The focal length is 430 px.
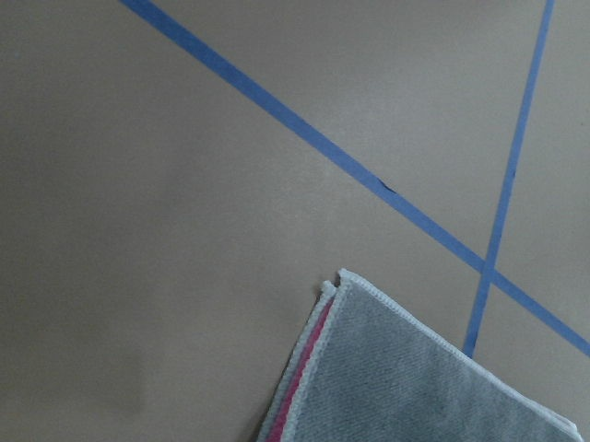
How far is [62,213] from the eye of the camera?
6.62 inches

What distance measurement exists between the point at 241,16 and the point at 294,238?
4.65 inches

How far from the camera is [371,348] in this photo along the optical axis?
0.225 m

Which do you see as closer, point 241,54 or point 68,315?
point 68,315

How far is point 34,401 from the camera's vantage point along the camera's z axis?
6.10 inches

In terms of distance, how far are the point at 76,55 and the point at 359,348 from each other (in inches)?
7.44

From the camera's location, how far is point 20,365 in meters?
0.154

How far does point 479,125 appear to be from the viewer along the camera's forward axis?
0.304 metres

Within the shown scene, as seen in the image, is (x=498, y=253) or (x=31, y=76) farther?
(x=498, y=253)

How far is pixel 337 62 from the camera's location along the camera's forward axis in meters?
0.248

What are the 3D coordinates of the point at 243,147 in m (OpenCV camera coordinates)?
(-0.025, -0.037, 0.211)

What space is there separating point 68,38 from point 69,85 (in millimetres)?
21

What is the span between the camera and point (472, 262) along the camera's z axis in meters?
0.279

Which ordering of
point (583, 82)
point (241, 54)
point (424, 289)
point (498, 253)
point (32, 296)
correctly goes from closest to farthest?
point (32, 296) < point (241, 54) < point (424, 289) < point (498, 253) < point (583, 82)

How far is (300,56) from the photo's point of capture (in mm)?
235

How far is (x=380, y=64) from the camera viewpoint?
10.42 inches

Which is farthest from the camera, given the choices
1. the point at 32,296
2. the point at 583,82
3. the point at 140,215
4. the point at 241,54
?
the point at 583,82

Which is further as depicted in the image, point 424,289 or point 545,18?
point 545,18

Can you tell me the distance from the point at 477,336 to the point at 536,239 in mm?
100

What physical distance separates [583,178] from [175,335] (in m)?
0.357

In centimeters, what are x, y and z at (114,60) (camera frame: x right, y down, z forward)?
(-7.9, -7.1, 18.7)

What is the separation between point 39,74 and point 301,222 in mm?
131

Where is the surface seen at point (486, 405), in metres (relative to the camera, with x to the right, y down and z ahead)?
(0.115, 0.110, 0.257)
